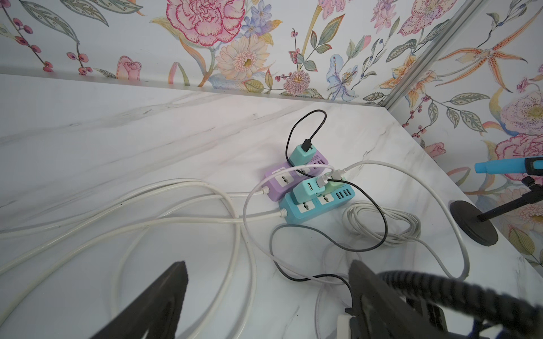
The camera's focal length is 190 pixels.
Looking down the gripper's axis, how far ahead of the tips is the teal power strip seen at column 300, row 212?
The teal power strip seen at column 300, row 212 is 191 millimeters ahead.

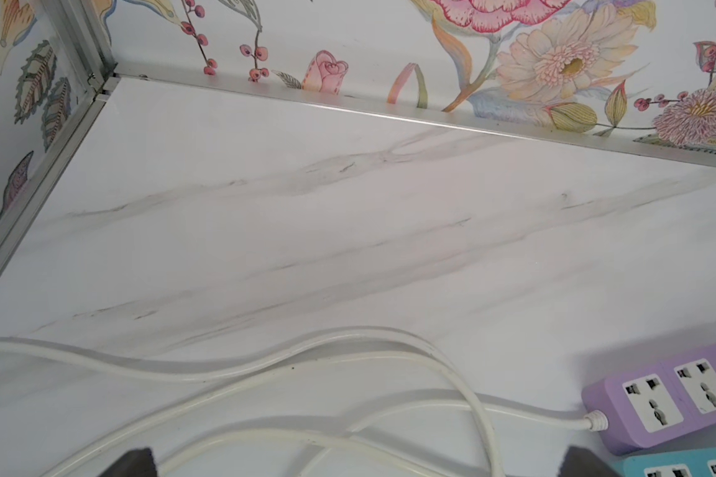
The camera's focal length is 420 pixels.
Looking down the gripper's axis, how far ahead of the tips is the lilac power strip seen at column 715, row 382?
The lilac power strip seen at column 715, row 382 is 173 millimeters ahead.

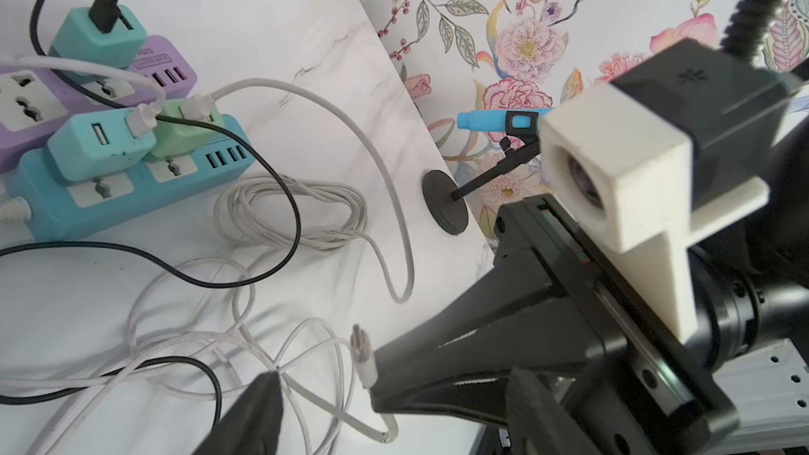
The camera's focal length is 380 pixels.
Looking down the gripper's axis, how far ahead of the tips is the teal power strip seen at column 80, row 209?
The teal power strip seen at column 80, row 209 is 134 millimeters ahead.

